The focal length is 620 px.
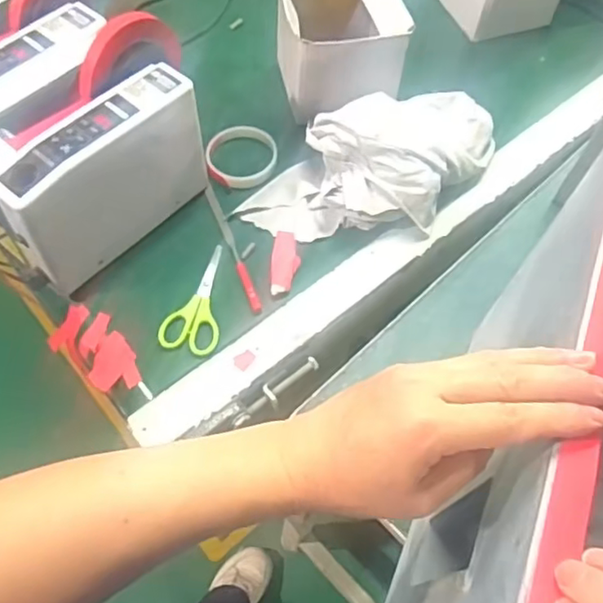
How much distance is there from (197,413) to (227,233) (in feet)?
0.683

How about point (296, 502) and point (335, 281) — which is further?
point (335, 281)

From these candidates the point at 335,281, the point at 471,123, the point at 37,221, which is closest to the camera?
the point at 37,221

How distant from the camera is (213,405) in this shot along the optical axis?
1.861 feet

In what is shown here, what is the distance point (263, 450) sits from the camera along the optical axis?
10.87 inches

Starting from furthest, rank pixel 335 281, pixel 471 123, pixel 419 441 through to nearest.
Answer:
1. pixel 471 123
2. pixel 335 281
3. pixel 419 441

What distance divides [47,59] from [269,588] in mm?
973

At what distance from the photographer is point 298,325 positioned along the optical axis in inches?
24.17

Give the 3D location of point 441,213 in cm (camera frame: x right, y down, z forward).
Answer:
(15.7, -9.8, 68.9)

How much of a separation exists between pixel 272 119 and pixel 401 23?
0.188m

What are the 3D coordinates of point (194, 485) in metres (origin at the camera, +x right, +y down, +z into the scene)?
(-0.046, 0.078, 0.262)

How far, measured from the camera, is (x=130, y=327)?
0.604m

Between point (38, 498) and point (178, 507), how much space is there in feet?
0.186

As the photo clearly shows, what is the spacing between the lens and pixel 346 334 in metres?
0.622

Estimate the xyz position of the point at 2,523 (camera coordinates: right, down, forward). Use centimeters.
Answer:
(-11.8, 8.8, 24.1)

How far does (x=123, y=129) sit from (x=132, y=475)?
389mm

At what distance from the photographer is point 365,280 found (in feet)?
2.115

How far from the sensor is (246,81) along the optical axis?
30.60 inches

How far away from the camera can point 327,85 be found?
70.9 centimetres

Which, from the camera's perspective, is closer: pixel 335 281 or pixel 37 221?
pixel 37 221

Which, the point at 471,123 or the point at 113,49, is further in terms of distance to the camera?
the point at 471,123

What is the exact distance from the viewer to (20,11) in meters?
0.634

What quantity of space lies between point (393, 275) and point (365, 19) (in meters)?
0.307
